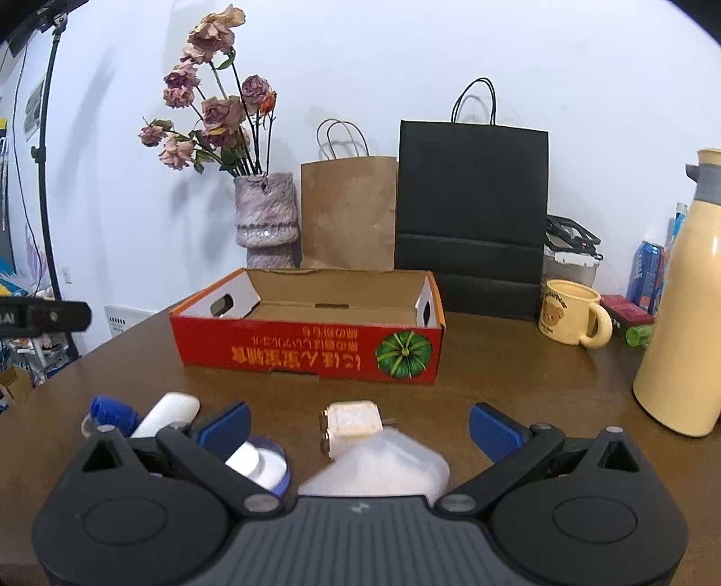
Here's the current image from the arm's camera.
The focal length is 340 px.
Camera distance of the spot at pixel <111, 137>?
around 0.774 metres
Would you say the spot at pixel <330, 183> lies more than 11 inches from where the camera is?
yes
